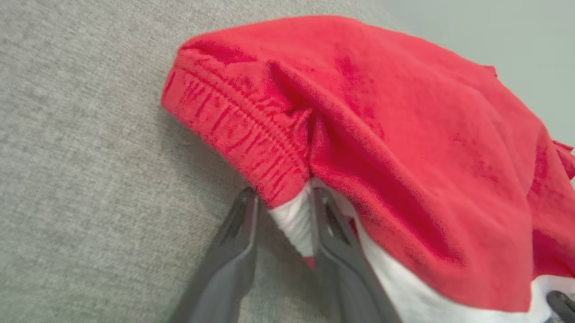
Ranking the surface at <126, 154> and the surface at <111, 11> by distance from the camera, which comes out farther? Reply in plain English.

Out of the surface at <126, 154> and the surface at <111, 11>, the one further from the camera is the surface at <111, 11>.

I want to know how far the red waistband near <231, 123> is from the camera. Report lengths in cm. Reply in plain English.

The red waistband near <231, 123> is at a depth of 10.1 cm.

Tell me the distance from the viewpoint to the surface at <58, 63>. Report lengths in cm. Reply in plain English.

The image puts the surface at <58, 63> at a depth of 10.3 cm.

I want to know how far the surface at <371, 144> is from the camera. Report lengths in cm. Reply in plain English.

In camera coordinates, the surface at <371, 144> has a depth of 9.7 cm.

Distance from camera to the surface at <261, 177>: does it exceed 5 cm?

yes

